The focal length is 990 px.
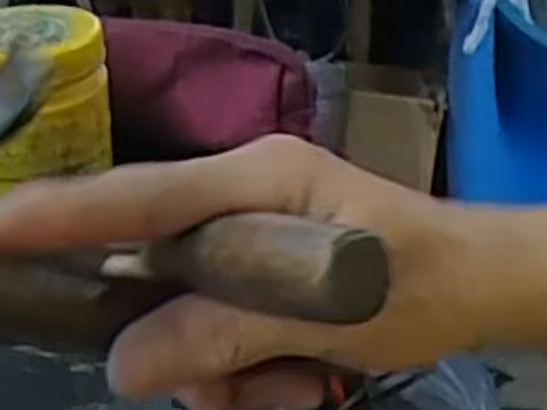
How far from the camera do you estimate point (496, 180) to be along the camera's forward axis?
1808 mm

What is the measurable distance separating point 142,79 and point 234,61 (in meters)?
0.057

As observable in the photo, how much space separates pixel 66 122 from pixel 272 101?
0.456 feet

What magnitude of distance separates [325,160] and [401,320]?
0.047 m

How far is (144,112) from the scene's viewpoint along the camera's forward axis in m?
0.594

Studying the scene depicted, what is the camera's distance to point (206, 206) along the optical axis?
25.0cm

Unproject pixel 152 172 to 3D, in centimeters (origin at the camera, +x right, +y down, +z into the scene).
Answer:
(-3.1, -0.8, 25.1)

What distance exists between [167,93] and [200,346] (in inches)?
14.60

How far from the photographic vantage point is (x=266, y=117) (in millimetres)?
602

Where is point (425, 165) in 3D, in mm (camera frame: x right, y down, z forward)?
(257, -68, 1706)

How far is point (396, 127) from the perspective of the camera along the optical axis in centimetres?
169.3

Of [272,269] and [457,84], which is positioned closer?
[272,269]

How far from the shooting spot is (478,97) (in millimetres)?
1751

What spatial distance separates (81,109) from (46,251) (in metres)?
0.303

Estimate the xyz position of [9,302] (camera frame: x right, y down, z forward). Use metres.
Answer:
(-0.062, 0.023, 0.230)

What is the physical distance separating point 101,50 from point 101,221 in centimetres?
33.0

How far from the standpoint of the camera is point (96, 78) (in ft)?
1.763

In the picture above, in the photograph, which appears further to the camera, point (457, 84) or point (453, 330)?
point (457, 84)

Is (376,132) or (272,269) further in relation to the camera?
(376,132)

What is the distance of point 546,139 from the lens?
5.937 ft

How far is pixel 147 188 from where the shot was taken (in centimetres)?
24.7

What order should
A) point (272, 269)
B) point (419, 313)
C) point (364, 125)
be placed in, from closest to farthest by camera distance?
point (272, 269), point (419, 313), point (364, 125)

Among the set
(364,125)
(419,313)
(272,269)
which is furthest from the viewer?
(364,125)
